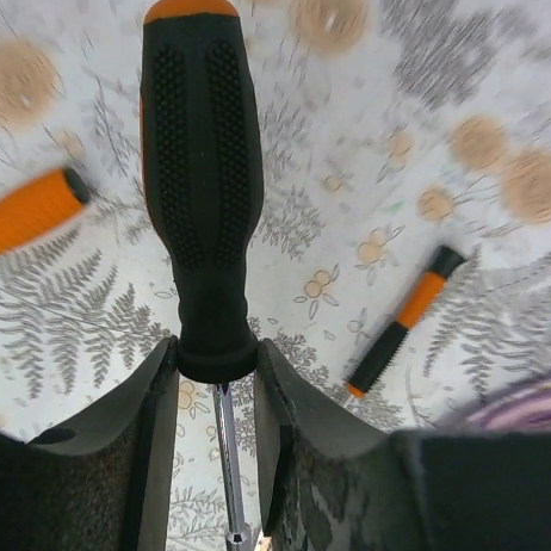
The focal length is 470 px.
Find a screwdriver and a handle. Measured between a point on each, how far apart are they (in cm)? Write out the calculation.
Screwdriver: pixel (383, 352), depth ≈ 25.3 cm
Handle: pixel (199, 129), depth ≈ 10.3 cm
Offset across the image ≈ 11.7 cm
Depth offset = 25.3 − 10.3 = 15.0 cm
Distance = √(offset across the image² + depth offset²) = √(11.7² + 15.0²) = 19.0 cm
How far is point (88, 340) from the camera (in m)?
0.261
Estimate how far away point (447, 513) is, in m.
0.030
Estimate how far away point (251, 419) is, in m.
0.265
